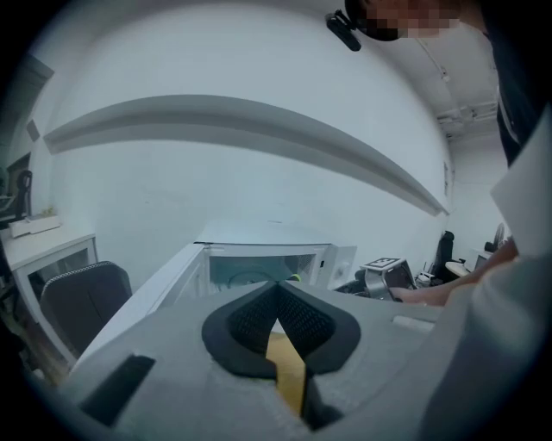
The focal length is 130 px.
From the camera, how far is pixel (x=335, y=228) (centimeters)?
roughly 77.2 cm
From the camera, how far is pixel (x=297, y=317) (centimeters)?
roughly 7.7 cm
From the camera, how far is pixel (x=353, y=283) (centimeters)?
roughly 18.5 cm
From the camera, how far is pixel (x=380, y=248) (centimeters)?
roughly 92.2 cm
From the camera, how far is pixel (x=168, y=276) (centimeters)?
roughly 11.9 cm
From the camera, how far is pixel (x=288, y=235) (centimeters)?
roughly 40.1 cm
